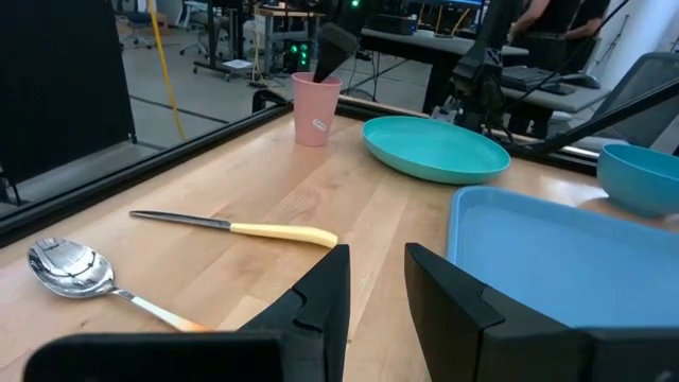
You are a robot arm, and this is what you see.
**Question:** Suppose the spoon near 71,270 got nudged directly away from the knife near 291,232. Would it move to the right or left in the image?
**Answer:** left

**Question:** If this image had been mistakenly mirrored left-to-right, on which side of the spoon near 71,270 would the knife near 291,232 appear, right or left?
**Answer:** left

